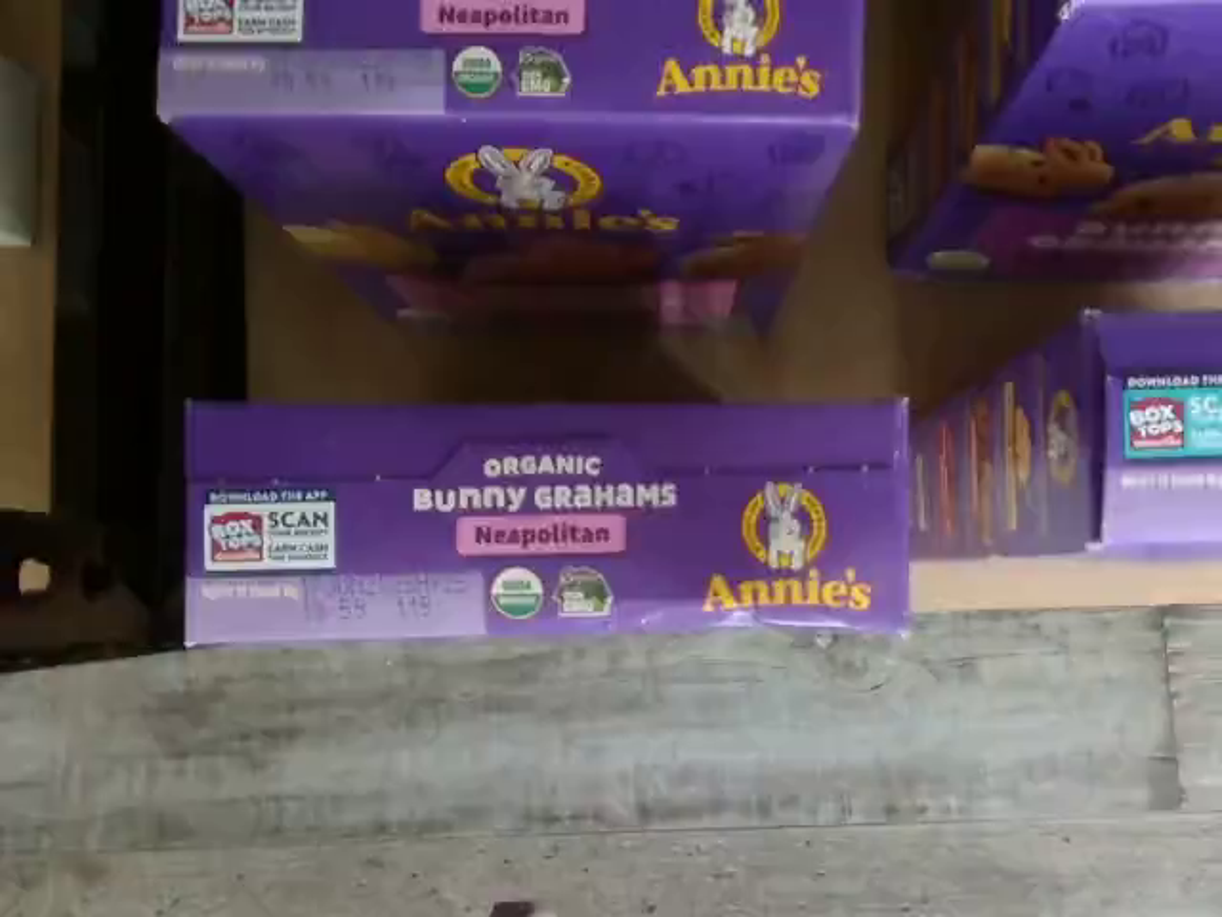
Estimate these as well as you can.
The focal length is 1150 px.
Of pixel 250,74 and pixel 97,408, pixel 250,74 is higher.
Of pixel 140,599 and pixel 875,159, pixel 875,159 is lower.
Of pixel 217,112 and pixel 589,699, pixel 217,112 is higher.
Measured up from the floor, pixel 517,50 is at 277 millimeters.
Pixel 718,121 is 272 millimeters above the floor.
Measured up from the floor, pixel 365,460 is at 275 millimeters.
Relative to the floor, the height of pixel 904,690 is 0 millimeters.
